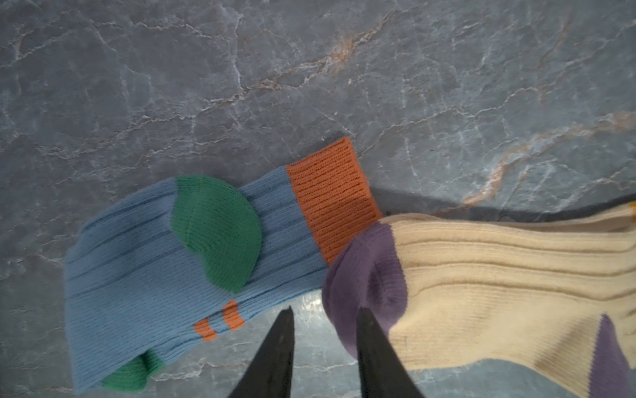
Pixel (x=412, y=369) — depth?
about 5.3 inches

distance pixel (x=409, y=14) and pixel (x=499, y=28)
about 2.0 inches

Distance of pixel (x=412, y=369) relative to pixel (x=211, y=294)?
about 5.0 inches

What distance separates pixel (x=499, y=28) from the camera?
about 4.9 inches

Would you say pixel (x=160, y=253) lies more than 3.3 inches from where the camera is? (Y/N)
Y

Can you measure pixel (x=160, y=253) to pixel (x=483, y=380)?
about 8.3 inches

